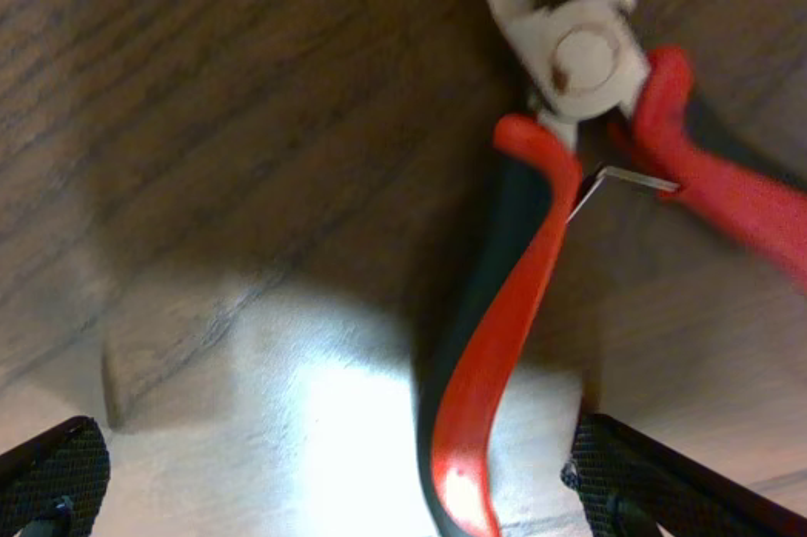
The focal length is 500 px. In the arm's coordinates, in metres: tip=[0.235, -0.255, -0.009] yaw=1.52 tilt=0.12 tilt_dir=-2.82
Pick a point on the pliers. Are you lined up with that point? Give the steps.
Pliers: at (593, 71)
Spot straight below the gripper: (331, 441)
Gap right in the image ≈ 0.035 m
Gap up in the image ≈ 0.068 m
Image right, in the arm's axes = (cos(yaw), sin(yaw)) = (cos(1.52), sin(1.52)) = (0.051, 0.999)
Image up, in the arm's axes = (-sin(yaw), cos(yaw)) = (-0.999, 0.051)
Move = gap right × image right + gap up × image up = 0.035 × (0.051, 0.999) + 0.068 × (-0.999, 0.051) = (-0.066, 0.038) m
New position = tip + move = (0.235, -0.255) + (-0.066, 0.038) = (0.169, -0.217) m
Distance to move = √((-0.066)² + 0.038²) = 0.076 m
Lined up (within 0.02 m)? 0.076 ≥ 0.02, so no
